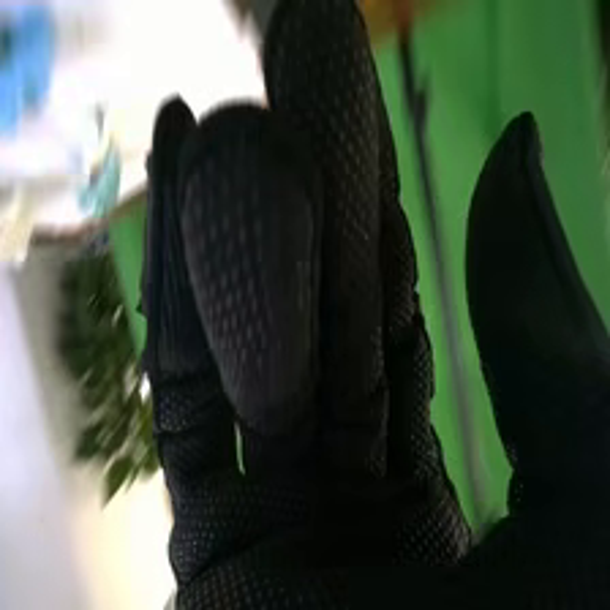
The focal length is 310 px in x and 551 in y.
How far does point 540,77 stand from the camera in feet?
3.769

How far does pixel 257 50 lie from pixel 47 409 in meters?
3.146

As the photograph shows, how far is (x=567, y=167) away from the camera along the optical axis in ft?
3.836

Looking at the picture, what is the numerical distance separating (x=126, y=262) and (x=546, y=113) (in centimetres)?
176.5

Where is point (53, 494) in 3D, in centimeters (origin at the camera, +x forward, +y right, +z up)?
(256.5, -214.5, -90.5)

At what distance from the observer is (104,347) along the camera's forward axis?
2732mm

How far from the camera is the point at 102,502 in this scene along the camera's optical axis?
2.842 metres

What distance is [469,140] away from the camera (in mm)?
1176

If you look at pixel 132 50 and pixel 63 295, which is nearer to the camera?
pixel 132 50

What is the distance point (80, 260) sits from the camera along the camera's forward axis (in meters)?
2.701

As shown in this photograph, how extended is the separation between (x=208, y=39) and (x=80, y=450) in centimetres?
326.5

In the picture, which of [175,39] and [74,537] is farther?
[74,537]

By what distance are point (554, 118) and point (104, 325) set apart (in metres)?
3.198

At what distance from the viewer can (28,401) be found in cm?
251.8

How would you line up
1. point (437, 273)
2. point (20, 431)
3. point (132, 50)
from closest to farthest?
point (132, 50) → point (437, 273) → point (20, 431)

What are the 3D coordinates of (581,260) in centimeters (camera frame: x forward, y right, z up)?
(118.4, 106.1, 9.4)

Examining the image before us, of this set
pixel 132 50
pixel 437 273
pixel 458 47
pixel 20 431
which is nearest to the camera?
pixel 132 50

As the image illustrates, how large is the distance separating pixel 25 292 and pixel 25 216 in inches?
117.48

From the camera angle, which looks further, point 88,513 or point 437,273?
point 88,513

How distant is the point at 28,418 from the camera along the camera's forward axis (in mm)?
2525

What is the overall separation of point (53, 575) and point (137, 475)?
0.729 m

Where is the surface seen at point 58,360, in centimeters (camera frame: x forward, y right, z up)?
(265.6, -217.4, -28.3)

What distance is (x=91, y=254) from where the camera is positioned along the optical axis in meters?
2.706
